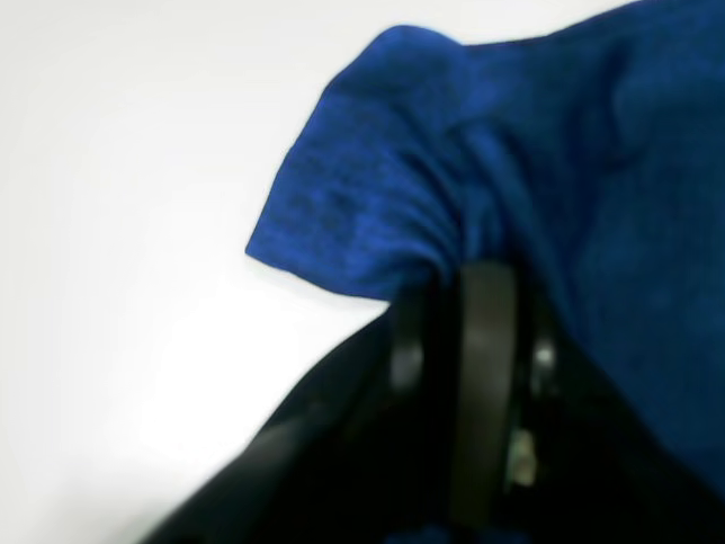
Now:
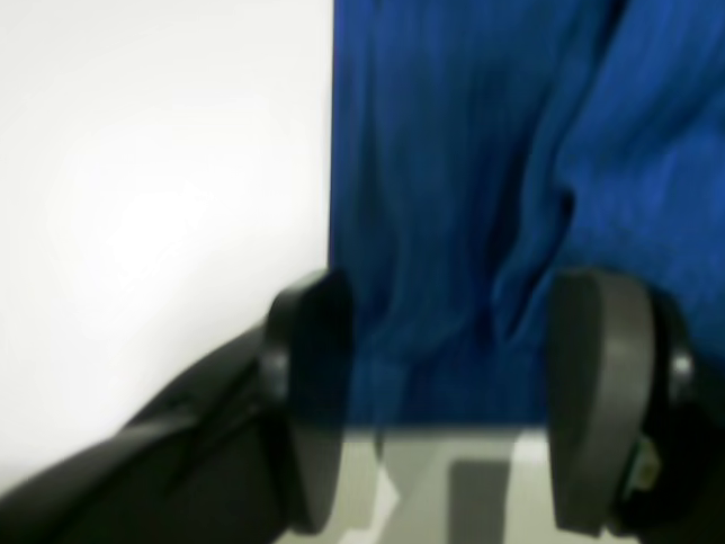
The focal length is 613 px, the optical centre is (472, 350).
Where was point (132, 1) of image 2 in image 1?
out of view
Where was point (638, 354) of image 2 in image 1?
moved
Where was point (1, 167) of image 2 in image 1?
out of view
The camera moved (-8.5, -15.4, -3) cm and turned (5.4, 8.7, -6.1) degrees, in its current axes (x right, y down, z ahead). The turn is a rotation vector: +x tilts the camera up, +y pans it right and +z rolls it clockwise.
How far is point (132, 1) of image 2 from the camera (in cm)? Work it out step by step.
In image 1: out of view, so can't triangulate
Depth by eye ≈ 12.0 cm
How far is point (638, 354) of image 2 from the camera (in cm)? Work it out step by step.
In image 1: it moved, so can't triangulate
Depth by eye ≈ 8.2 cm
